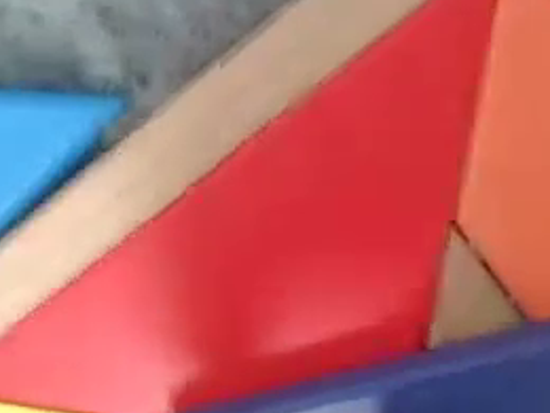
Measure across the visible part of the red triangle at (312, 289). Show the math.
Actual size ≈ 3.4 cm
Edges: (219, 167), (370, 363)
Apparent size = √((370 - 219)² + (363 - 167)²) = 247 px
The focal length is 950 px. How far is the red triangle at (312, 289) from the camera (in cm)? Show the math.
Depth = focal length × actual size / apparent size = 950 × 3.4 / 247 = 13.1 cm
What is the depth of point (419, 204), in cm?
12.7
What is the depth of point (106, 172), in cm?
12.9
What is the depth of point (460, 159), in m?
0.125
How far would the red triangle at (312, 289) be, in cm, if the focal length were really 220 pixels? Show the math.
Depth = focal length × actual size / apparent size = 220 × 3.4 / 247 = 3.0 cm
